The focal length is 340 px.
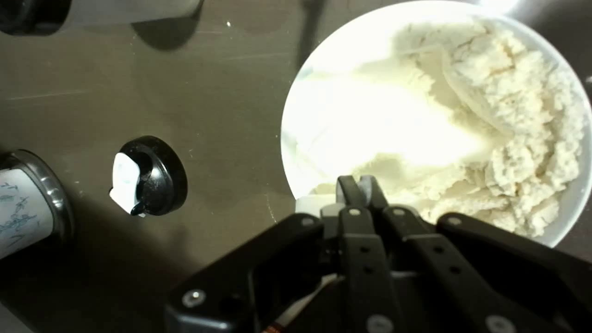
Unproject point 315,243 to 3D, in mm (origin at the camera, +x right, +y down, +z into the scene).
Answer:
(6, 27, 118)

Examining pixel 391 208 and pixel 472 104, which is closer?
pixel 391 208

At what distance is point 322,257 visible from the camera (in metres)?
0.123

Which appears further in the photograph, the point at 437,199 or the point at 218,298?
the point at 437,199

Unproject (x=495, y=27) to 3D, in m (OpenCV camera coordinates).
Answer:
(0.087, -0.062, 0.150)

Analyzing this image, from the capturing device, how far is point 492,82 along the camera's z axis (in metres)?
0.157

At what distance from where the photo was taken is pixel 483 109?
0.169m

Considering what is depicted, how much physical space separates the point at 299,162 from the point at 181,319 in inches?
5.73

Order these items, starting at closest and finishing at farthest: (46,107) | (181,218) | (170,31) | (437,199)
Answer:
1. (437,199)
2. (170,31)
3. (181,218)
4. (46,107)

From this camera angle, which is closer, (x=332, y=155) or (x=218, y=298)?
(x=218, y=298)

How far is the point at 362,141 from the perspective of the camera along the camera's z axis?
0.213m

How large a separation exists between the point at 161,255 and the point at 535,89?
46.5cm

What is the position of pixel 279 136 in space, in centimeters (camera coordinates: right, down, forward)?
(-1.7, -2.8, 31.5)

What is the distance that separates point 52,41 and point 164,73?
7.89 inches

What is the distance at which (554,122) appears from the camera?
0.155 metres

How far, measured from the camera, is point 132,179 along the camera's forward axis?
0.361 meters

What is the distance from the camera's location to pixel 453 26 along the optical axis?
0.515ft

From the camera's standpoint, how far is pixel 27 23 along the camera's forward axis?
199mm

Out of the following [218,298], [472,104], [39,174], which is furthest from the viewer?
[39,174]

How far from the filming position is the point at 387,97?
0.201 metres

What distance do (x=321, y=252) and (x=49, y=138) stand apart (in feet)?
1.842

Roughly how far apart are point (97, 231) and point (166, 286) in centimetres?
15.4

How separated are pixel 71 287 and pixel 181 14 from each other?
50.7 centimetres
